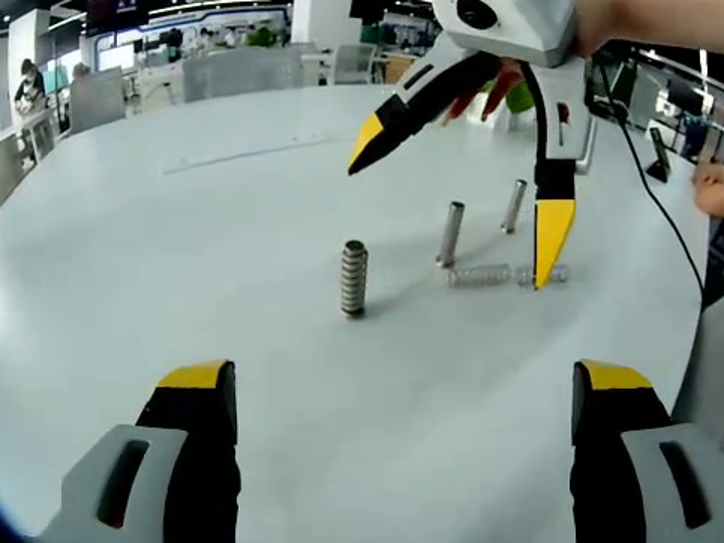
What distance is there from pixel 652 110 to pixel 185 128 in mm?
6357

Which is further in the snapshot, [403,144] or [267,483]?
[403,144]

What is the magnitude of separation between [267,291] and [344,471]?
0.469ft

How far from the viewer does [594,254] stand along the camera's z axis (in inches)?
11.02

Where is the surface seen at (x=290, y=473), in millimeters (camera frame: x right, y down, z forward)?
(-39, 104, 136)

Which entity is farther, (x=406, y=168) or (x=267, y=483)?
(x=406, y=168)

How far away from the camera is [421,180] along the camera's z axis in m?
0.396

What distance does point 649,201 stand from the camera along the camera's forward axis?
409 mm

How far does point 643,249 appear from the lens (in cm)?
28.7

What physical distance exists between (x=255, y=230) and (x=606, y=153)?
87.4 cm

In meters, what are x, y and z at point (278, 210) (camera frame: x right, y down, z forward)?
(-0.090, -0.062, 0.325)

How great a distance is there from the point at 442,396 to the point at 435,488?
0.188 feet

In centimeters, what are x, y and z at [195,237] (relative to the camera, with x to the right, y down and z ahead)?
(-16.5, -2.8, 28.2)

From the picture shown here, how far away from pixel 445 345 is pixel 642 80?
6.480 metres

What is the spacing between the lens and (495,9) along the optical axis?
0.103 metres

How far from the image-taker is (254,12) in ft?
13.425

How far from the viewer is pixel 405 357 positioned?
0.641 ft

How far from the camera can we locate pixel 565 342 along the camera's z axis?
19.6 centimetres

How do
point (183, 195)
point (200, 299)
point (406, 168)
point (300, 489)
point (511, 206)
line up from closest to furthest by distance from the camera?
point (300, 489) < point (200, 299) < point (511, 206) < point (183, 195) < point (406, 168)

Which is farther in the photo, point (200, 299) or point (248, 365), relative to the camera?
point (200, 299)

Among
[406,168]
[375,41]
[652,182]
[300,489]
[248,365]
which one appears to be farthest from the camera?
[375,41]

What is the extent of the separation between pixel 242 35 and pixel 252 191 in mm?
6036

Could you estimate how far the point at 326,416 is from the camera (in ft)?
0.537
